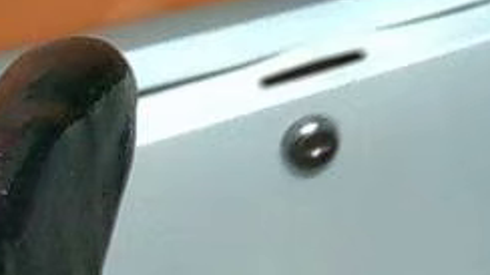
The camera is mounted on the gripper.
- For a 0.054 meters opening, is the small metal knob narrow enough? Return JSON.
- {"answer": true}
